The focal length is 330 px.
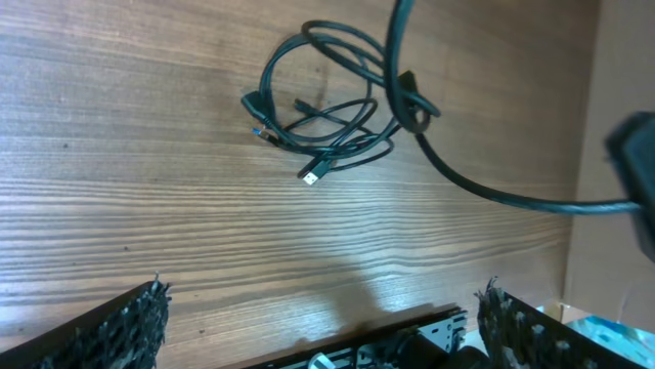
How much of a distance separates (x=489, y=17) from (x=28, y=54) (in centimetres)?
62.9

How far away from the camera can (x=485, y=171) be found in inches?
23.65

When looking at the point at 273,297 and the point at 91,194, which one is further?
the point at 273,297

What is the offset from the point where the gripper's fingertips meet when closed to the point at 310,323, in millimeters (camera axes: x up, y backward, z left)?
(-153, -353, 23)

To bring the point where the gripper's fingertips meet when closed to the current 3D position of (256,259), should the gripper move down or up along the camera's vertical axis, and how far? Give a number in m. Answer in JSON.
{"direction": "down", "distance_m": 0.056}

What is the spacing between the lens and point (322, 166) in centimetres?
42.2

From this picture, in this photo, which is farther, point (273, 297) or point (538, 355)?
point (273, 297)

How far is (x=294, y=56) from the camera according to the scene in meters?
0.397

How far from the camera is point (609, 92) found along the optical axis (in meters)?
0.723

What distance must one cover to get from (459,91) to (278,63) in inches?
12.38

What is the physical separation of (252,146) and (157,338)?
30.7 centimetres

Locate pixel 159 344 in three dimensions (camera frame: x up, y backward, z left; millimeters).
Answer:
(-44, -92, 47)

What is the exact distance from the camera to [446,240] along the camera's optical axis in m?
0.568

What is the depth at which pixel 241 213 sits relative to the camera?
0.385m

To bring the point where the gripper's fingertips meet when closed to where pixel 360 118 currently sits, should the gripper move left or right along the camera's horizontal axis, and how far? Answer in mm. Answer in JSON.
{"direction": "right", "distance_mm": 45}

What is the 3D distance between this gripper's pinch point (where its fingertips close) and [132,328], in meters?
0.049

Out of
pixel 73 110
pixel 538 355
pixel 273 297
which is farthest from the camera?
pixel 273 297

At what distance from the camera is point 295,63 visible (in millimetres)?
398

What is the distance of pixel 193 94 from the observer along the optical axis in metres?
0.346

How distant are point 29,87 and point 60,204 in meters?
0.103

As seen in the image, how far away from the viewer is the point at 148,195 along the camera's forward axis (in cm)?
33.5

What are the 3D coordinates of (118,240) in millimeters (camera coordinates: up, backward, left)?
(-54, -326, 208)

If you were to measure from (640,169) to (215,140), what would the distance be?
0.341 meters

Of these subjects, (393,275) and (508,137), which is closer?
(393,275)

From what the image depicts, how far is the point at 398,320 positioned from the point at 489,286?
231 millimetres

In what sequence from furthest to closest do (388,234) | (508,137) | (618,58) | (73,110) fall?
1. (618,58)
2. (508,137)
3. (388,234)
4. (73,110)

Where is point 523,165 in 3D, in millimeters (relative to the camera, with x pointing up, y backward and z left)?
(40, -658, -389)
